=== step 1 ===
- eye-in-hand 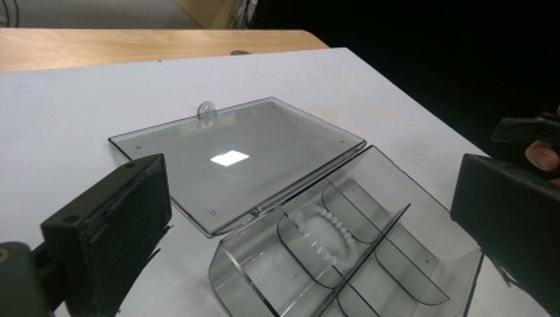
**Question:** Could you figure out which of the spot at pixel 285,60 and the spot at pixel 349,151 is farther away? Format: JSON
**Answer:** {"result": "spot at pixel 285,60"}

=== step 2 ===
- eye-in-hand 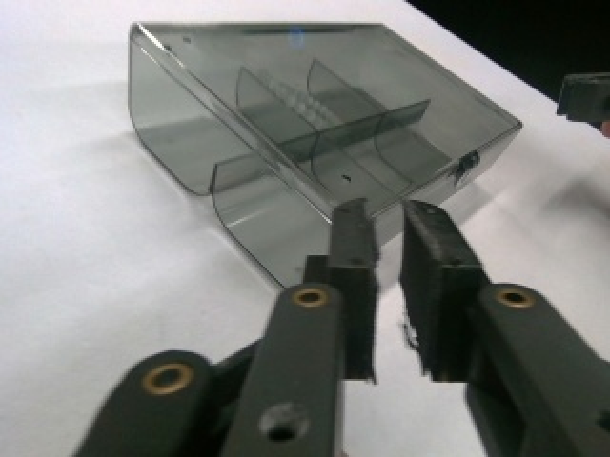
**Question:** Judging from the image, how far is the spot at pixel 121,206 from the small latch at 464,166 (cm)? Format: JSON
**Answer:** {"result_cm": 14.6}

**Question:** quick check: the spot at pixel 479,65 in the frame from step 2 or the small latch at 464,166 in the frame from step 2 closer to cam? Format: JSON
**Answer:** {"result": "small latch at 464,166 in the frame from step 2"}

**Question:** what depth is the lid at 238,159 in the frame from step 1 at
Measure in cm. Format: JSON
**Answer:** {"result_cm": 23.8}

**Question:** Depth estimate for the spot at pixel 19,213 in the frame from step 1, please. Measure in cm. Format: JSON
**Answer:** {"result_cm": 16.1}

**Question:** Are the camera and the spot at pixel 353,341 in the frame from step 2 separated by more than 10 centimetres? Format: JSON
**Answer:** {"result": false}

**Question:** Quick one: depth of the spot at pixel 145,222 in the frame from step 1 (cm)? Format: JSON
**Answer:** {"result_cm": 7.3}

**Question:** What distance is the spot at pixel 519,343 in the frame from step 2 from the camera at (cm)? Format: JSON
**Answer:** {"result_cm": 5.8}

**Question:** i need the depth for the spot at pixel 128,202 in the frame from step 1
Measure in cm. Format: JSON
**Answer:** {"result_cm": 6.6}

